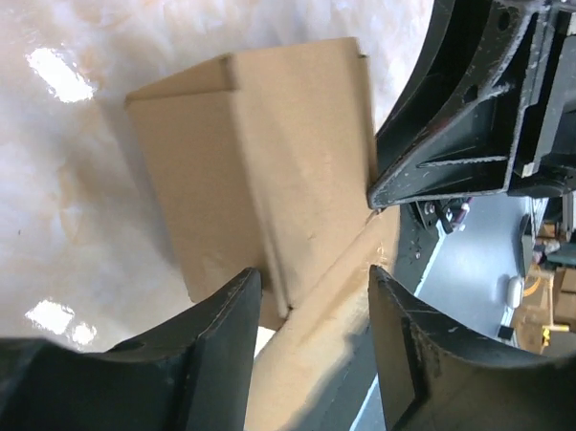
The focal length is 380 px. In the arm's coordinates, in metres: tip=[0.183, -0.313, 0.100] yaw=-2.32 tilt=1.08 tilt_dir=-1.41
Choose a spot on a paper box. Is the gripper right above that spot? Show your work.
Paper box: pixel (255, 139)
Spot straight below the gripper: (283, 270)
Gap right in the image ≈ -0.016 m
Gap up in the image ≈ 0.054 m
Image right, in the arm's axes = (cos(yaw), sin(yaw)) = (cos(-2.32), sin(-2.32)) = (-0.681, -0.732)
Image up, in the arm's axes = (-sin(yaw), cos(yaw)) = (0.732, -0.681)
Move = gap right × image right + gap up × image up = -0.016 × (-0.681, -0.732) + 0.054 × (0.732, -0.681) = (0.050, -0.025) m
Goal = tip + move = (0.183, -0.313) + (0.050, -0.025) = (0.233, -0.338) m
Distance to move = √(0.050² + (-0.025)²) = 0.056 m
Lined up (within 0.02 m)? 0.056 ≥ 0.02, so no
